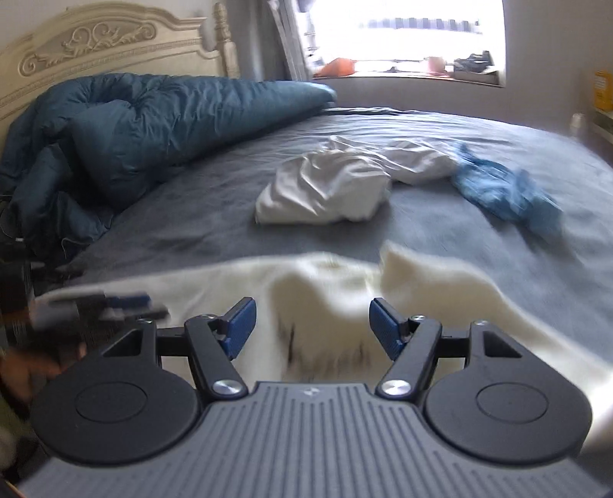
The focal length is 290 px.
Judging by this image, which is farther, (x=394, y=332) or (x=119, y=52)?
(x=119, y=52)

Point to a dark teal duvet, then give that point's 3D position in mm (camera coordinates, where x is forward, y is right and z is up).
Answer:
(153, 130), at (675, -450, 313)

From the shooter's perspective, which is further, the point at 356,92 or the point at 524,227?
the point at 356,92

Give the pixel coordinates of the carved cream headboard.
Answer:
(96, 42)

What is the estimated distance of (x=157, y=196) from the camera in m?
0.69

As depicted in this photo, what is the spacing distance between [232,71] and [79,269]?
5.270 ft

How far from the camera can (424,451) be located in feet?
0.13

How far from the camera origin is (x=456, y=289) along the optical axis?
9.54 inches

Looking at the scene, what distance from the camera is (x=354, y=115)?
1.13 m

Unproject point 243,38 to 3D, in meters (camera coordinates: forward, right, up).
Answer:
(1.641, -0.494, 1.472)

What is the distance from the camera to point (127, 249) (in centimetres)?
49.2

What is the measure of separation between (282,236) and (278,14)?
6.414 ft

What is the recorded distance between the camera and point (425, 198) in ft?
1.59

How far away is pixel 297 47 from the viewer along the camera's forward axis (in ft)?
5.65

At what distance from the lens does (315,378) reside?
23.6 centimetres

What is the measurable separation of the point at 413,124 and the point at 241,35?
1535mm

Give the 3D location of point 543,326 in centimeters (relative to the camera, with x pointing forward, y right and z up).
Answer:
(22.8, 26.2, -9.8)

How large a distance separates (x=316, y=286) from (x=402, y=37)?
261.0 cm

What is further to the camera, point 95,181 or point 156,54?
point 156,54
